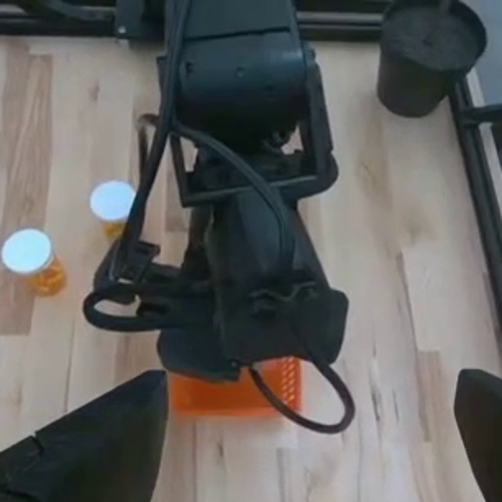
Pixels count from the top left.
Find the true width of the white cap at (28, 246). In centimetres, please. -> 4.5 centimetres.
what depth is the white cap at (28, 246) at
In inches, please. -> 19.5 inches.
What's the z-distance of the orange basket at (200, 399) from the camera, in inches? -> 20.3 inches.
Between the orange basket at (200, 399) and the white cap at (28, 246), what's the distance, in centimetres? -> 21.6 centimetres.
